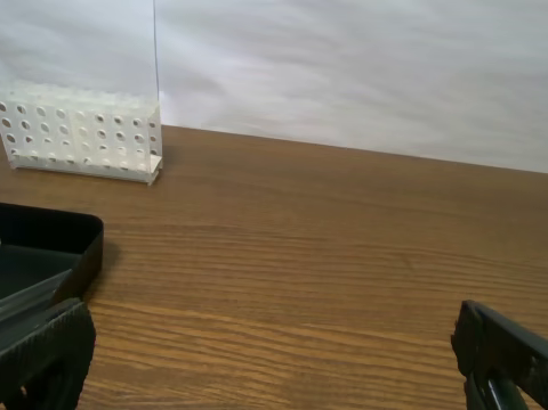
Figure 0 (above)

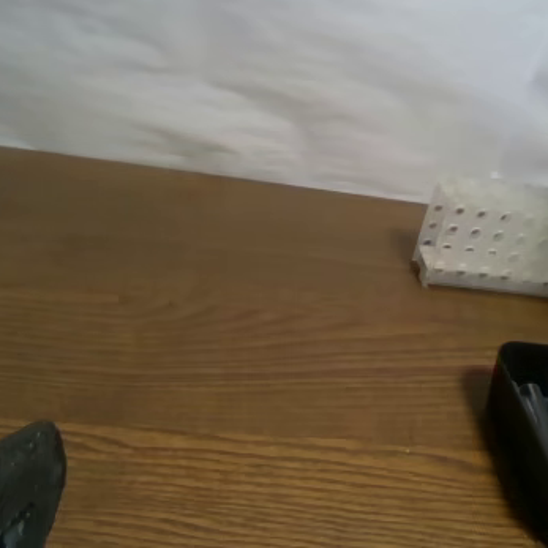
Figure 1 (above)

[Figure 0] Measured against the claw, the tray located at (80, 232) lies left.
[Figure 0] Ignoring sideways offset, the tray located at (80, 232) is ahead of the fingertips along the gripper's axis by 19 centimetres.
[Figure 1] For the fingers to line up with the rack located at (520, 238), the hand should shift 18 centimetres right.
